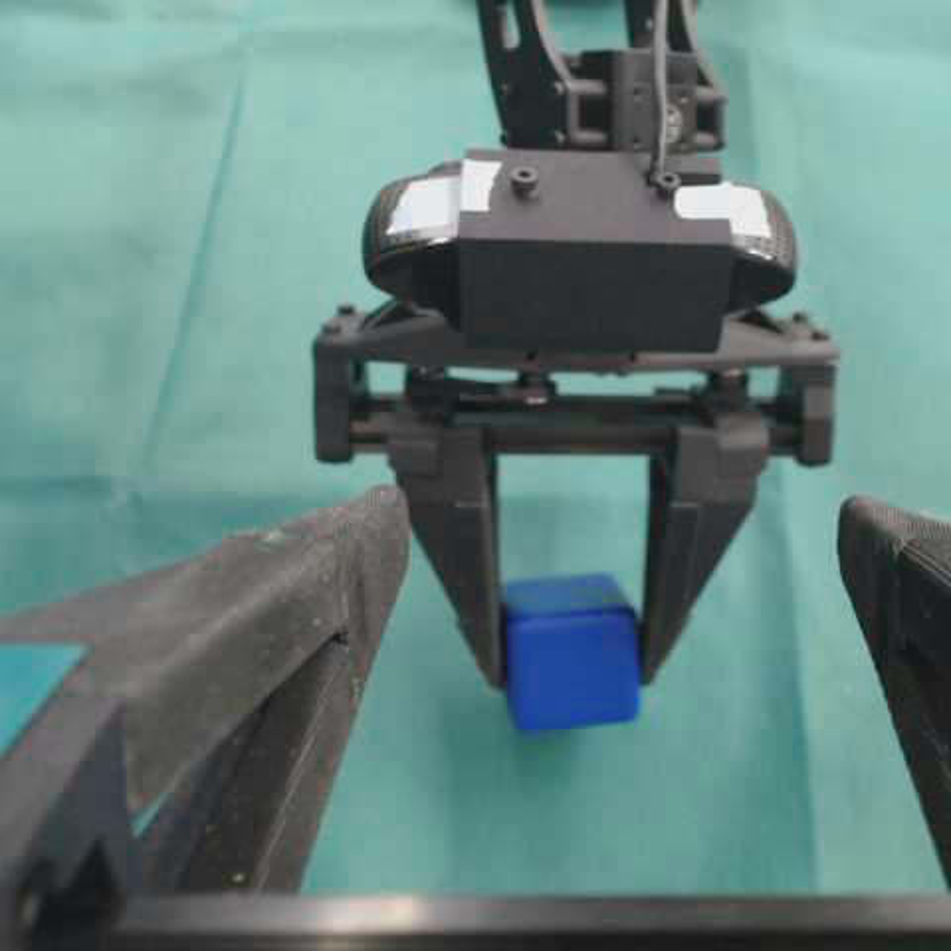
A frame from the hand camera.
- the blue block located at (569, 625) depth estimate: 35.3 centimetres
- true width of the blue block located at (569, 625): 3.6 centimetres
